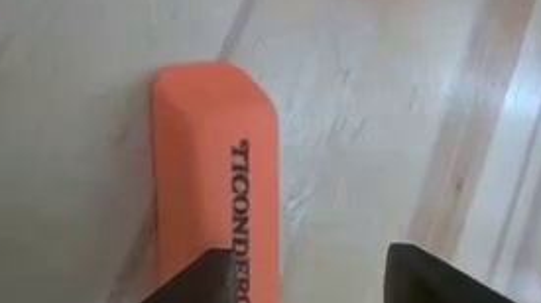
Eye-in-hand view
The camera sees the surface at (x=498, y=270) at a depth of 228 millimeters.
Looking through the camera, the surface at (x=451, y=124) is about 182 millimeters away.
The distance of the surface at (x=451, y=124) from the surface at (x=323, y=142) is about 60 millimeters.
The distance from the camera to the surface at (x=166, y=166) is 102 millimeters.
The surface at (x=323, y=142) and the surface at (x=172, y=60) differ in depth, and the closer of them is the surface at (x=172, y=60).
The distance between the lens and the surface at (x=500, y=187) is 216 millimeters.
